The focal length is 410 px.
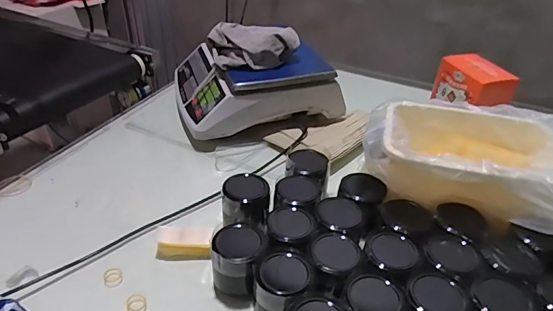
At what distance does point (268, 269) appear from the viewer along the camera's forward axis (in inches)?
17.57

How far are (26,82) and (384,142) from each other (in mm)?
1023

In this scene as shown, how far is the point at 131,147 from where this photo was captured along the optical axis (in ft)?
2.510

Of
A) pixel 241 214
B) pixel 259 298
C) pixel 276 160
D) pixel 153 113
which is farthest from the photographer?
pixel 153 113

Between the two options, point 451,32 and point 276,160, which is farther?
point 451,32

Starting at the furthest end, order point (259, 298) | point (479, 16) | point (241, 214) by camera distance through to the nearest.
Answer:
1. point (479, 16)
2. point (241, 214)
3. point (259, 298)

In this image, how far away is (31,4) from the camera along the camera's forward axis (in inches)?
87.66

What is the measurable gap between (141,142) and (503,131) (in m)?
0.615

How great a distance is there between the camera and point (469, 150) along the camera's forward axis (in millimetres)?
647

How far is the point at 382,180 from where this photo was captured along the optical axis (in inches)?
23.14

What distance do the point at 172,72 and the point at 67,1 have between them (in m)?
1.466

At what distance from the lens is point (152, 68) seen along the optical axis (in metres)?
0.938

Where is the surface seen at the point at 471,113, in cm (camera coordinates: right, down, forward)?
(30.3, -6.5, 65.5)

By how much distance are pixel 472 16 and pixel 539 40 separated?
8.38 inches

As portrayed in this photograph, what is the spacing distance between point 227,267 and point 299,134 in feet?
1.179

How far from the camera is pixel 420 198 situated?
561mm

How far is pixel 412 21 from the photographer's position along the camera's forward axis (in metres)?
1.474

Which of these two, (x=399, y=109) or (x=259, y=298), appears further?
(x=399, y=109)

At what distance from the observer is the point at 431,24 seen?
1.462 metres

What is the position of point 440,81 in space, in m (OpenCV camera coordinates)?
(0.338, -0.151, 0.867)

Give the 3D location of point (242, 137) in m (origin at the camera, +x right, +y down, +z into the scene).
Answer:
(-0.063, -0.033, 0.774)

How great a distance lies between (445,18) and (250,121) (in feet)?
3.256

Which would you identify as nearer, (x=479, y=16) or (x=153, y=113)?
(x=153, y=113)
